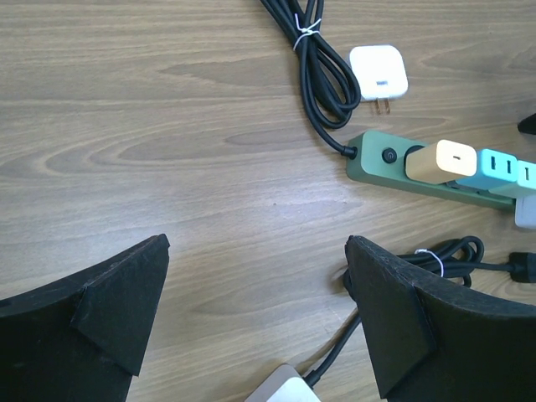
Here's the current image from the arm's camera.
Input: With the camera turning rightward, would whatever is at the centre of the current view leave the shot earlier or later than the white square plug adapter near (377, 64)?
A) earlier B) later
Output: A) earlier
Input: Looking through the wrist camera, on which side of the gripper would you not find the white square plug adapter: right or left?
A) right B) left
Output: B) left
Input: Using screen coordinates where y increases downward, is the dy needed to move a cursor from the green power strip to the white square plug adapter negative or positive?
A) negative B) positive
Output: A) negative
